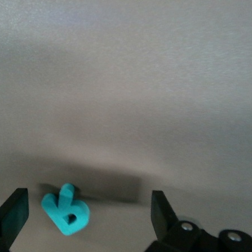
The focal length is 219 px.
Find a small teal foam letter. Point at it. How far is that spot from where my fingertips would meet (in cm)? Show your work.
Where the fingertips would meet: at (89, 201), depth ≈ 16.4 cm
Small teal foam letter: at (65, 210), depth ≈ 15.2 cm
Ahead = object depth − fingertip depth = 15.2 − 16.4 = -1.2 cm
Right of the fingertips ≈ -1.6 cm
Down from the fingertips ≈ 0.1 cm
Distance = √(ahead² + right² + down²) = √((-1.2)² + (-1.6)² + 0.1²) = 2.0 cm
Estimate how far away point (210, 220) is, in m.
0.164
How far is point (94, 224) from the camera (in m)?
0.164
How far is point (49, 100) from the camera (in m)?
0.142
